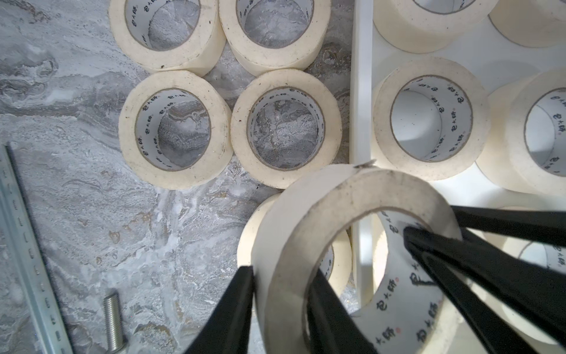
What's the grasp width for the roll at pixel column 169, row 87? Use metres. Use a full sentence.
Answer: The estimated width of the roll at pixel column 169, row 87 is 0.115 m.
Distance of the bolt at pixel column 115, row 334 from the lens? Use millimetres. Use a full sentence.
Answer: The bolt at pixel column 115, row 334 appears at a camera distance of 226 mm.
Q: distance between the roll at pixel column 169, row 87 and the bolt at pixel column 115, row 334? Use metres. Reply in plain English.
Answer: Straight-line distance, the roll at pixel column 169, row 87 to the bolt at pixel column 115, row 334: 0.268 m.
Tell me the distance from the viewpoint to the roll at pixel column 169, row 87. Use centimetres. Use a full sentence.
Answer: The distance from the camera to the roll at pixel column 169, row 87 is 20.5 cm.
